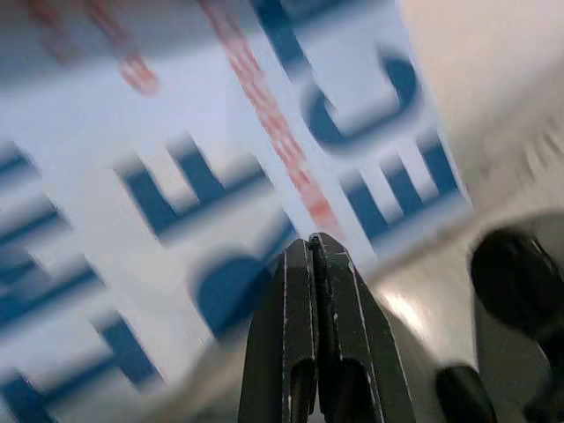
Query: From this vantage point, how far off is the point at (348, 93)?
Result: About 110 millimetres.
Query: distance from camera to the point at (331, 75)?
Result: About 108 millimetres.
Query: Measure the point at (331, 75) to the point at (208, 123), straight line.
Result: About 40 millimetres.
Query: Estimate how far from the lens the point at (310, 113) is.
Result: About 109 millimetres.
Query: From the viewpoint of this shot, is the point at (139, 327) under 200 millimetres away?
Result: Yes.
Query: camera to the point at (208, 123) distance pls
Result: About 102 millimetres.
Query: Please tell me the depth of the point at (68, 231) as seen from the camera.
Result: About 91 millimetres.
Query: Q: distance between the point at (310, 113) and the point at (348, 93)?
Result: About 13 millimetres.
